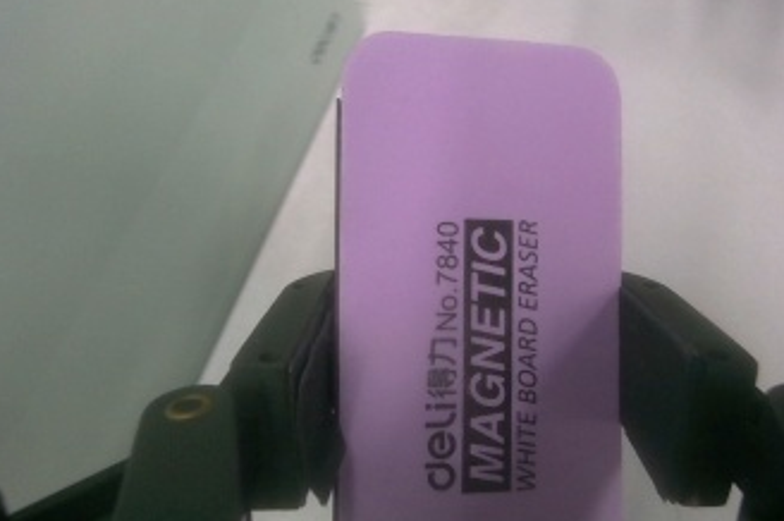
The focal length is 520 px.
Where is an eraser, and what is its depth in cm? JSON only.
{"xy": [479, 256], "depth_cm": 7.8}
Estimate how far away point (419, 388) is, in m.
0.075
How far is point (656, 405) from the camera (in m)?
0.073
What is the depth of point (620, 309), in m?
0.081
